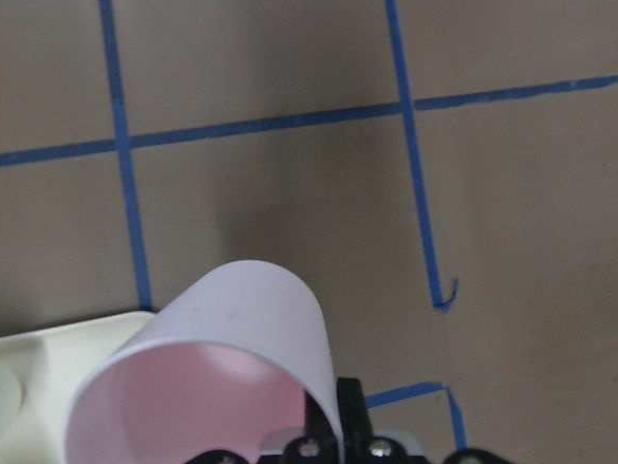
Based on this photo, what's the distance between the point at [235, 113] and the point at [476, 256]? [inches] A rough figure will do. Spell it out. ten inches
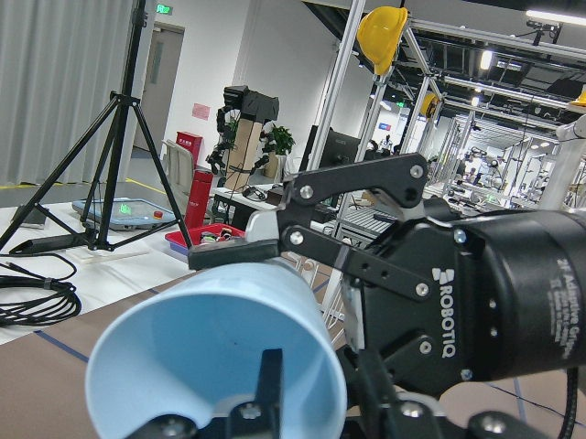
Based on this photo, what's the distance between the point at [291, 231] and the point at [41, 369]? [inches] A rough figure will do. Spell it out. twenty-one inches
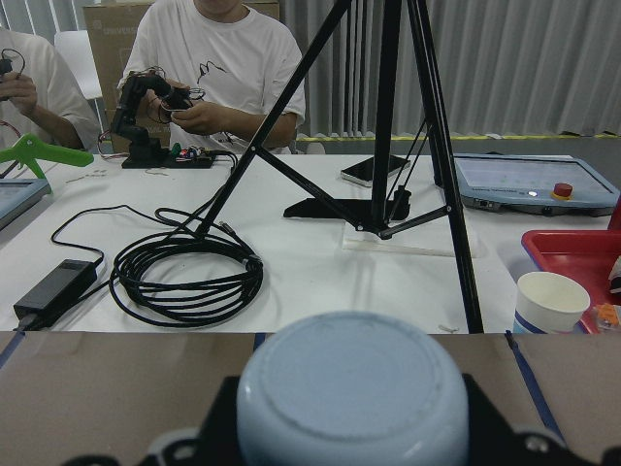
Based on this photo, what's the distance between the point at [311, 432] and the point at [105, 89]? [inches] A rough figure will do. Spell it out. one hundred one inches
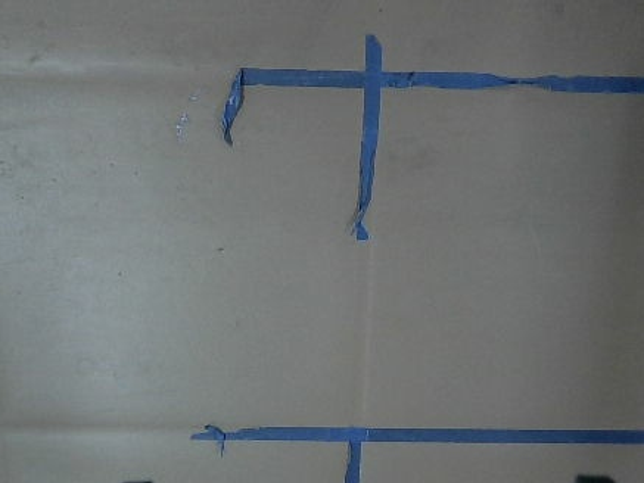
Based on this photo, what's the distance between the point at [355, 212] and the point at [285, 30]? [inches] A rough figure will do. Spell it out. five inches
